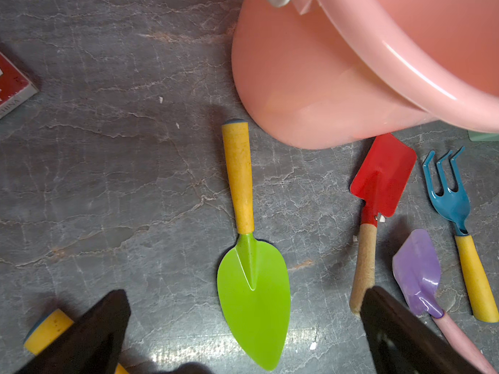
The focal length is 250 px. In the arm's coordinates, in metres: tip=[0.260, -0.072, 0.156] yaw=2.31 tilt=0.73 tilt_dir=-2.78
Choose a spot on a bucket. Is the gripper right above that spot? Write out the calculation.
Bucket: pixel (467, 29)
Spot straight below the gripper: (196, 250)
Offset right in the image: about 0.175 m
Offset up in the image: about 0.155 m
Image right, in the arm's axes = (cos(yaw), sin(yaw)) = (cos(2.31), sin(2.31)) = (-0.674, 0.739)
Image up, in the arm's axes = (-sin(yaw), cos(yaw)) = (-0.739, -0.674)
Move = offset right * image right + offset up * image up = 0.175 * (-0.674, 0.739) + 0.155 * (-0.739, -0.674) = (-0.232, 0.025) m
New position = tip + move = (0.260, -0.072) + (-0.232, 0.025) = (0.028, -0.047) m
Length of the move = sqrt((-0.232)^2 + 0.025^2) = 0.233 m
Lined up (within 0.02 m)? 0.233 >= 0.02, so no
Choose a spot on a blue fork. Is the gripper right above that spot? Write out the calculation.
Blue fork: pixel (453, 204)
Spot straight below the gripper: (196, 250)
Offset right in the image: about 0.351 m
Offset up in the image: about 0.041 m
Image right, in the arm's axes = (cos(yaw), sin(yaw)) = (cos(2.31), sin(2.31)) = (-0.674, 0.739)
Image up, in the arm's axes = (-sin(yaw), cos(yaw)) = (-0.739, -0.674)
Move = offset right * image right + offset up * image up = 0.351 * (-0.674, 0.739) + 0.041 * (-0.739, -0.674) = (-0.267, 0.232) m
New position = tip + move = (0.260, -0.072) + (-0.267, 0.232) = (-0.007, 0.160) m
Length of the move = sqrt((-0.267)^2 + 0.232^2) = 0.354 m
Lined up (within 0.02 m)? 0.354 >= 0.02, so no
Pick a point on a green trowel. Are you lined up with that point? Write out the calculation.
Green trowel: pixel (252, 275)
Spot straight below the gripper: (196, 250)
Offset right in the image: about 0.054 m
Offset up in the image: about -0.025 m
Image right, in the arm's axes = (cos(yaw), sin(yaw)) = (cos(2.31), sin(2.31)) = (-0.674, 0.739)
Image up, in the arm's axes = (-sin(yaw), cos(yaw)) = (-0.739, -0.674)
Move = offset right * image right + offset up * image up = 0.054 * (-0.674, 0.739) + (-0.025) * (-0.739, -0.674) = (-0.018, 0.057) m
New position = tip + move = (0.260, -0.072) + (-0.018, 0.057) = (0.242, -0.015) m
Length of the move = sqrt((-0.018)^2 + 0.057^2) = 0.060 m
Lined up (within 0.02 m)? 0.060 >= 0.02, so no
